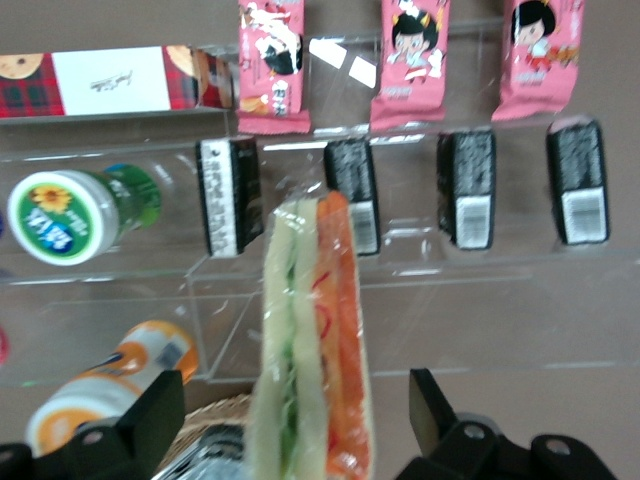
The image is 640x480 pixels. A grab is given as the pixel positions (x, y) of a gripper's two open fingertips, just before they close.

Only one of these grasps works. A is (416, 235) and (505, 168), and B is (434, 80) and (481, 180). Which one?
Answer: A

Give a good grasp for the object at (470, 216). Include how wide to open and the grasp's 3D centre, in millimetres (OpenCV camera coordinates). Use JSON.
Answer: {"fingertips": [[414, 198], [503, 194]], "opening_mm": 59, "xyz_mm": [91, -30, 259]}

